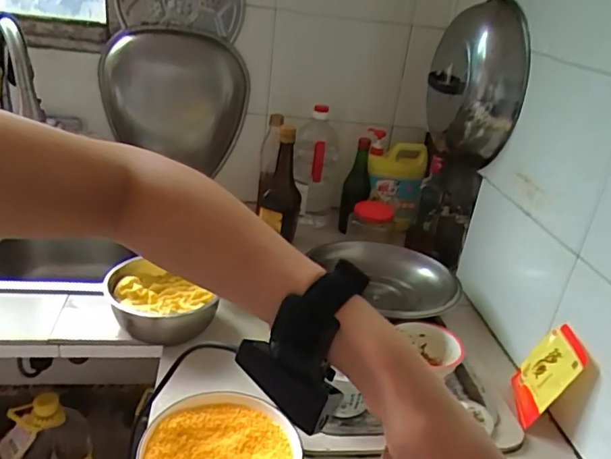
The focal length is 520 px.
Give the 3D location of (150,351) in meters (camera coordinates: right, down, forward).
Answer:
(-0.256, 0.201, 0.861)

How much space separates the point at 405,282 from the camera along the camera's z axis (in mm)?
1061

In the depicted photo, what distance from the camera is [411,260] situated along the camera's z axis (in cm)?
109.3

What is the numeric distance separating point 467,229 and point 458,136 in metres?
0.201

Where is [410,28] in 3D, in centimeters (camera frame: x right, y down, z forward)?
(26.3, -50.4, 130.5)

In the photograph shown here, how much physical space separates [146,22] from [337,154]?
0.541 m

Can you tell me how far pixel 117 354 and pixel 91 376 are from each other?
85.3 centimetres

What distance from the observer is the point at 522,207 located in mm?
902

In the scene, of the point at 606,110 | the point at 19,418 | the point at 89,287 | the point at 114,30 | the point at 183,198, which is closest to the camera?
the point at 183,198

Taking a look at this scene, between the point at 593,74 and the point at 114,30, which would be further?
the point at 114,30

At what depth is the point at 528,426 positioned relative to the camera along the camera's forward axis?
2.535 feet

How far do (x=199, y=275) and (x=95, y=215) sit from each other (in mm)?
72

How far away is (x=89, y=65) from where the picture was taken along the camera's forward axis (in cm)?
124.3

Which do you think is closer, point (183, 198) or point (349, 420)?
point (183, 198)

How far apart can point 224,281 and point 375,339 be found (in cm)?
10.4

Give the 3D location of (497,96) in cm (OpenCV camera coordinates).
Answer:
(37.6, -26.0, 102.2)

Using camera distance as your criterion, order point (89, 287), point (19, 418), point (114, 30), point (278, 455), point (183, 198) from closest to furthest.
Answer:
point (183, 198) → point (278, 455) → point (89, 287) → point (19, 418) → point (114, 30)

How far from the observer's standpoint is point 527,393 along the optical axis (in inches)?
31.09

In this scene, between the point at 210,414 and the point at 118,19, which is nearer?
the point at 210,414

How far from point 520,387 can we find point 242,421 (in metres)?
0.435

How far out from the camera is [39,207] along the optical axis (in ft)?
0.951

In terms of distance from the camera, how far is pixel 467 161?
43.32 inches

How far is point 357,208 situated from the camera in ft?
3.948
